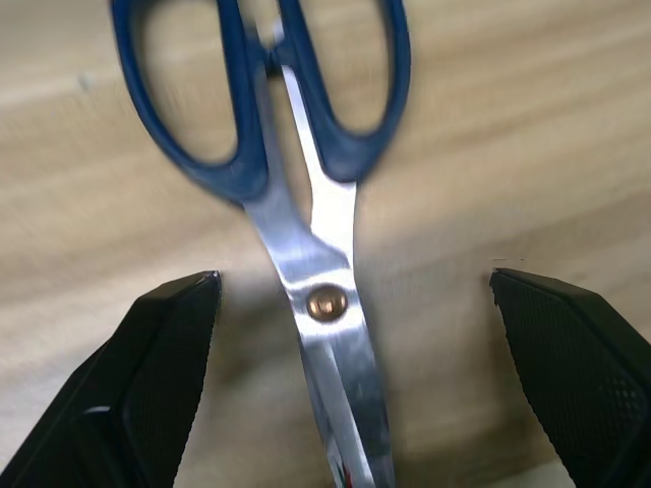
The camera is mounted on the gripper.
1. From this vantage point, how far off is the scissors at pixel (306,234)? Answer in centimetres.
10.6 centimetres
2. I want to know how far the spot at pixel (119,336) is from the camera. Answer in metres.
0.068 metres
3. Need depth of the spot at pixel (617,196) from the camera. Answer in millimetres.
116 millimetres
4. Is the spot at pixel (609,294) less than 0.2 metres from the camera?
yep
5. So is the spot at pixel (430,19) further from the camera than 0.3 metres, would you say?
nope
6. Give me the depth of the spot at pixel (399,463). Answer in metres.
0.101 metres
